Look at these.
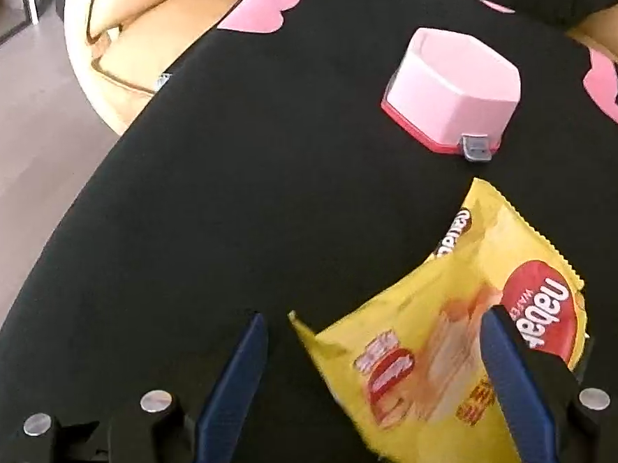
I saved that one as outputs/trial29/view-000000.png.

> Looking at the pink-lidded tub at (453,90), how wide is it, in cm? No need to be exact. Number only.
6
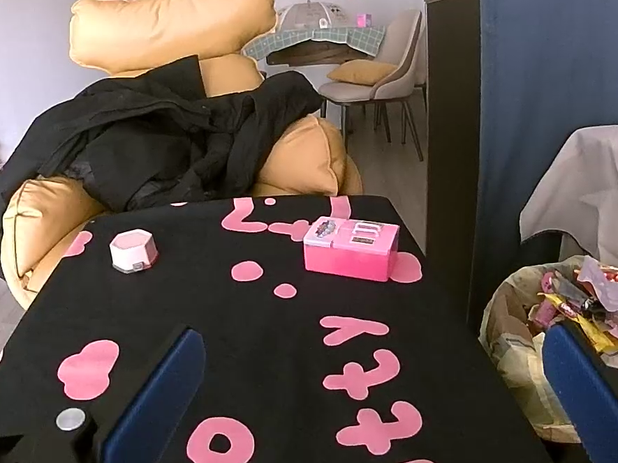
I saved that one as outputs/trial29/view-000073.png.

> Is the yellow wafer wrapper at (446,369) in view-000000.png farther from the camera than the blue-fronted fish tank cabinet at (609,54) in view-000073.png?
No.
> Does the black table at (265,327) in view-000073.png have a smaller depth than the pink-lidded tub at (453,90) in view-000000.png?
No.
